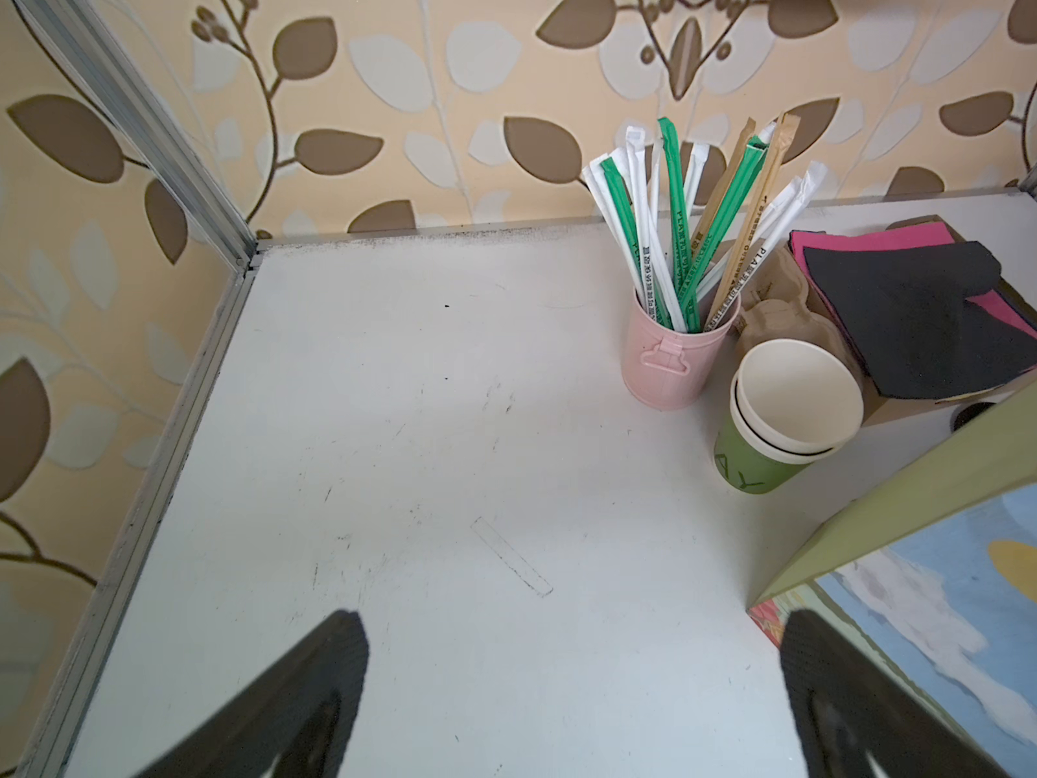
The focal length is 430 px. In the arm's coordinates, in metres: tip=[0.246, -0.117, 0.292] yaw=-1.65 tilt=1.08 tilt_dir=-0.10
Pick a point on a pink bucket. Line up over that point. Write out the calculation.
Pink bucket: at (666, 360)
Spot straight below the gripper: (559, 696)
Gap right in the picture ≈ 0.092 m
Gap up in the picture ≈ 0.232 m
Picture right, in the arm's axes = (cos(yaw), sin(yaw)) = (cos(-1.65), sin(-1.65)) = (-0.079, -0.997)
Picture up, in the arm's axes = (-sin(yaw), cos(yaw)) = (0.997, -0.079)
Move = gap right × picture right + gap up × picture up = 0.092 × (-0.079, -0.997) + 0.232 × (0.997, -0.079) = (0.224, -0.110) m
Goal = tip + move = (0.246, -0.117) + (0.224, -0.110) = (0.470, -0.227) m
Length of the move = √(0.224² + (-0.110)²) = 0.250 m
Lined up before moving (within 0.02 m)? 0.250 ≥ 0.02, so no
